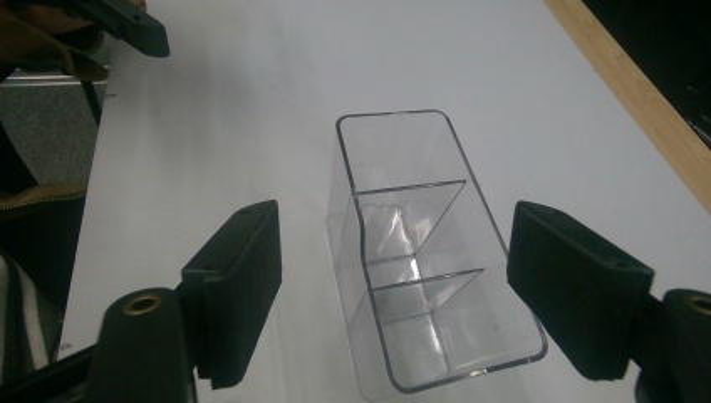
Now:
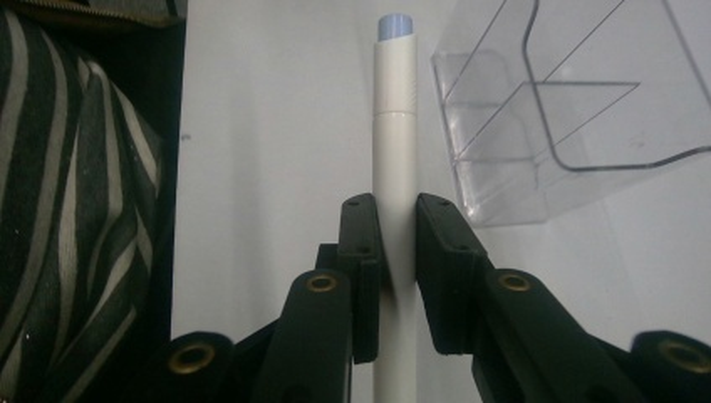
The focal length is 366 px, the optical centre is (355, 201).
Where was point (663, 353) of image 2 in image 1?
on the gripper
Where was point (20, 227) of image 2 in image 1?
out of view
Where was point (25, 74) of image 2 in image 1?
out of view
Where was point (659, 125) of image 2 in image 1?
[502, 313]
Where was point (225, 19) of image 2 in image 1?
[122, 206]
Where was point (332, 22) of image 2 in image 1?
[229, 195]
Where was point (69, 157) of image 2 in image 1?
out of view
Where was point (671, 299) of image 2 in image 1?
out of view
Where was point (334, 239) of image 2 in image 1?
out of view
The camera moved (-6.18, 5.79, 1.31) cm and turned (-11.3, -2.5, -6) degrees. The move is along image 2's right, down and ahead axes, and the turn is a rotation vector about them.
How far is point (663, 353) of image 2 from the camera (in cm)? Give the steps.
Same point in image 1: it moves with the camera, so can't triangulate
Depth ≈ 5.2 cm
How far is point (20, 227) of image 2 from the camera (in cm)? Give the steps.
Same point in image 1: out of view, so can't triangulate
Depth ≈ 18.3 cm
